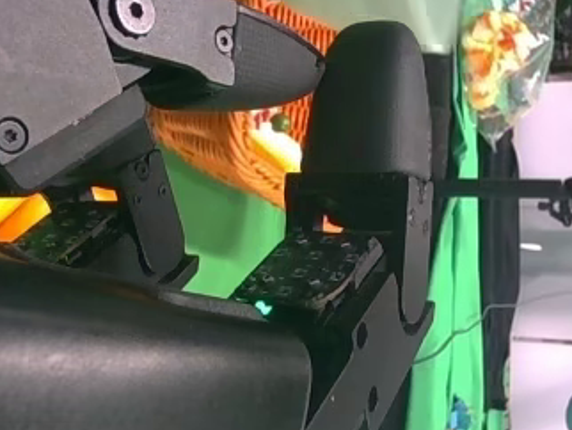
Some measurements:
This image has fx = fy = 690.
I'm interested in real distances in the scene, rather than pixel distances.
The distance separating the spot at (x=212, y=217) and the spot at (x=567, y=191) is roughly 50.8 centimeters.
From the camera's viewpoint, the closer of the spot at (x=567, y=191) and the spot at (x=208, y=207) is the spot at (x=208, y=207).
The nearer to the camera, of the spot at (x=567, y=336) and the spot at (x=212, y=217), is the spot at (x=212, y=217).
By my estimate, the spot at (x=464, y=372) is 98.2 centimeters from the camera.
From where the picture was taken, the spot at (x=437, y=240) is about 87.6 centimeters away.
